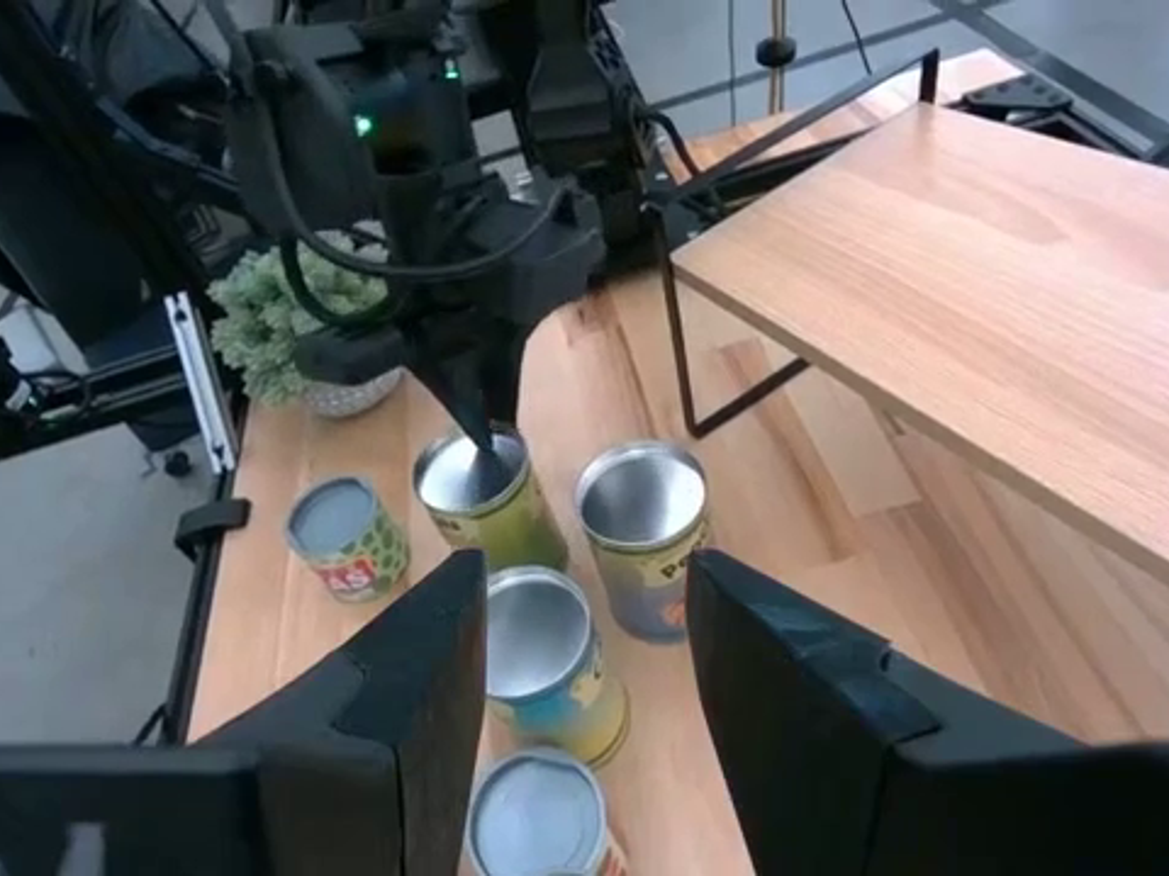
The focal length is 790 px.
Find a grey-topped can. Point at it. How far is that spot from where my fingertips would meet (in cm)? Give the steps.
Where the fingertips would meet: at (600, 576), depth ≈ 10.9 cm
Grey-topped can: at (476, 487), depth ≈ 43.3 cm
Forward = object depth - fingertip depth = 43.3 - 10.9 = 32.4 cm
Right of the fingertips ≈ -3.7 cm
Down from the fingertips ≈ 0.7 cm
Distance = √(forward² + right² + down²) = √(32.4² + (-3.7)² + 0.7²) = 32.6 cm
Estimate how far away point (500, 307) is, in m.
0.377
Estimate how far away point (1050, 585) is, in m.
0.411
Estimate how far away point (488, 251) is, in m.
0.366
